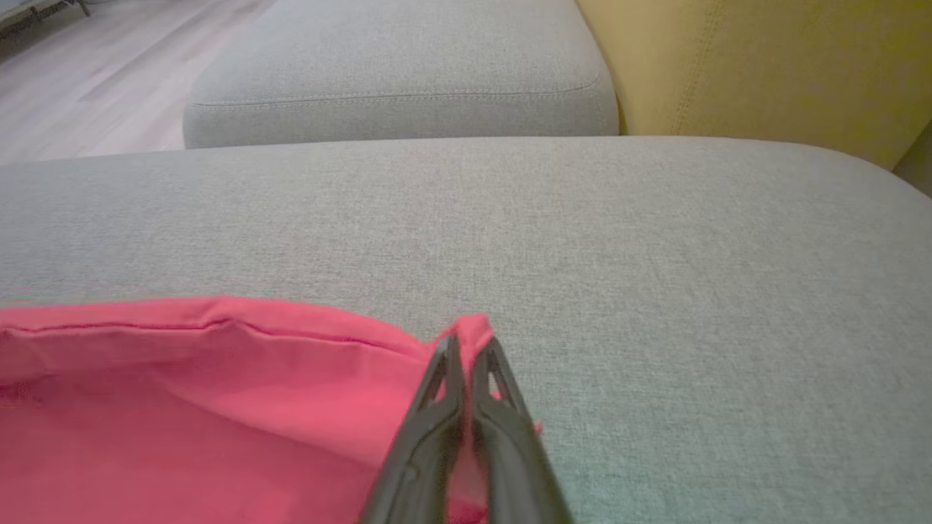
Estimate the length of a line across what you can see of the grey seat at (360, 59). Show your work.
True size ≈ 49.7 cm
Edges: (212, 64), (599, 52)
Size in the image = √((599 − 212)² + (64 − 52)²) = 387 px
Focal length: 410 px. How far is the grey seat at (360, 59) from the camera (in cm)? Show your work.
Depth = focal length × true size ÷ size in the image = 410 × 49.7 ÷ 387 = 52.7 cm
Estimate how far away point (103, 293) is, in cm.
20.8
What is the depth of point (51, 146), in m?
1.180
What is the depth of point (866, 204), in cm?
26.0
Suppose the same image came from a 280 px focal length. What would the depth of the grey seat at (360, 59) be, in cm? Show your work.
Depth = focal length × true size ÷ size in the image = 280 × 49.7 ÷ 387 = 36.0 cm
